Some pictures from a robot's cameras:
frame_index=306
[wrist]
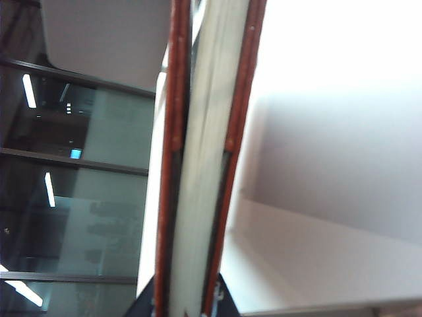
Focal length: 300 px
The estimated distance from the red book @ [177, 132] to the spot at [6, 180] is 12.5 ft.
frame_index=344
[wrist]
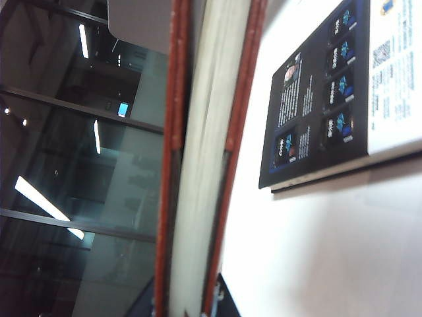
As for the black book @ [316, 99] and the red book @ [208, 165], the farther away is the black book.
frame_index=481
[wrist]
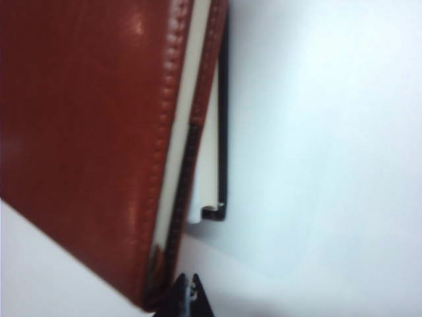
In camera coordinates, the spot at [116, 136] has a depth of 0.3 ft.
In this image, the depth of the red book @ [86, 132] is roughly 0.4 ft.
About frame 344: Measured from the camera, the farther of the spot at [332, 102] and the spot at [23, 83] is the spot at [23, 83].
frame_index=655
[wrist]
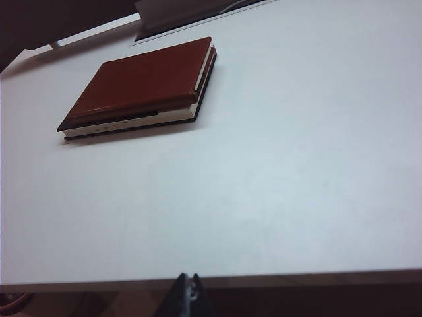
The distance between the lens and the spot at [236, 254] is 0.9 ft.
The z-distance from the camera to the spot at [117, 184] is 1.3 ft.
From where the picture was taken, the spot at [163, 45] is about 2.1 ft away.
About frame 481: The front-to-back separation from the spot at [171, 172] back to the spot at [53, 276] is 0.4 ft.
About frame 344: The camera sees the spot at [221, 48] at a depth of 0.2 ft.
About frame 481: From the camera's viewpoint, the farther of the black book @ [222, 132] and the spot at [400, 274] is the black book @ [222, 132].
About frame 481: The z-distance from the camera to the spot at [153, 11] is 0.3 ft.
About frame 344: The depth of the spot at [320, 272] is 0.9 ft.
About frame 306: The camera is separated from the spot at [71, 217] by 10.3 ft.
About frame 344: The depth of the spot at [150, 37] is 2.7 ft.
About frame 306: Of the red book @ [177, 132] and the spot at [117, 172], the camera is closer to the red book @ [177, 132].
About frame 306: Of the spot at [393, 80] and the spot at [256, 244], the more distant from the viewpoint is the spot at [256, 244].
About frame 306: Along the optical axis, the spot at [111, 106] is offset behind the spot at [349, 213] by 12.1 ft.
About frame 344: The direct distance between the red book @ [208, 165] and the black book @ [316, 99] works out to 0.9 ft.
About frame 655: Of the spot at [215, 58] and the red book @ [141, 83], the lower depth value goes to the red book @ [141, 83].
